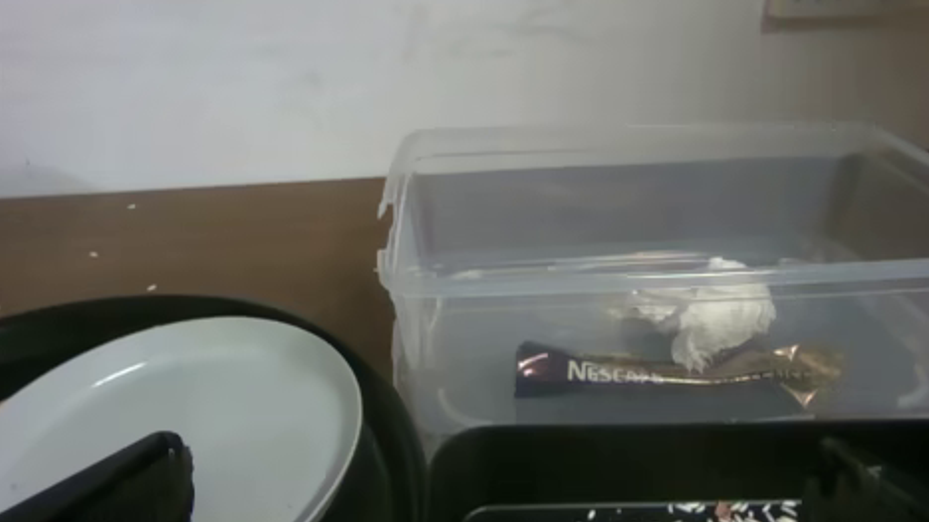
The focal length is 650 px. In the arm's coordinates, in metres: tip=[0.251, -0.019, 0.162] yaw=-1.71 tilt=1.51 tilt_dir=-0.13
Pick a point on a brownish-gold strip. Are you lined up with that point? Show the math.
Brownish-gold strip: pixel (699, 370)
Where the gripper would land if it went straight down: below the picture
Error right in the picture ≈ 0.097 m
Error up in the picture ≈ 0.184 m
Picture right, in the arm's axes = (cos(yaw), sin(yaw)) = (cos(-1.71), sin(-1.71)) = (-0.139, -0.990)
Picture up, in the arm's axes = (-sin(yaw), cos(yaw)) = (0.990, -0.139)
Move = error right · picture right + error up · picture up = 0.097 · (-0.139, -0.990) + 0.184 · (0.990, -0.139) = (0.169, -0.122) m
Target = tip + move = (0.251, -0.019) + (0.169, -0.122) = (0.420, -0.141) m
Length of the move = √(0.169² + (-0.122)²) = 0.208 m
Lined up (within 0.02 m)? 0.208 ≥ 0.02, so no
